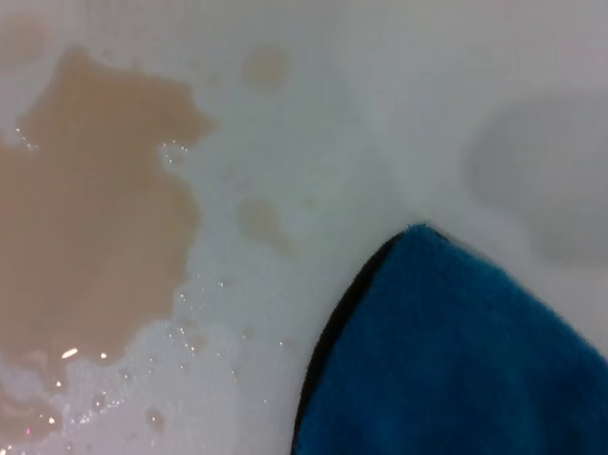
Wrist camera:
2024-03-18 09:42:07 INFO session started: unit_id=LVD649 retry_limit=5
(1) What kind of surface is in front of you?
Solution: It is a smooth white surface that is wet in places.
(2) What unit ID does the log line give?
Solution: The unit ID is LVD649.
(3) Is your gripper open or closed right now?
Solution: I can't tell, because no gripper fingers are clearly visible in the picture.
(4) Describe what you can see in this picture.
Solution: A brownish liquid is spilled in a puddle and scattered drops on a white surface, and a fuzzy blue cloth or pad with a dark edge comes in from the lower right.
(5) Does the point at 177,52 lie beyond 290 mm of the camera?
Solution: No
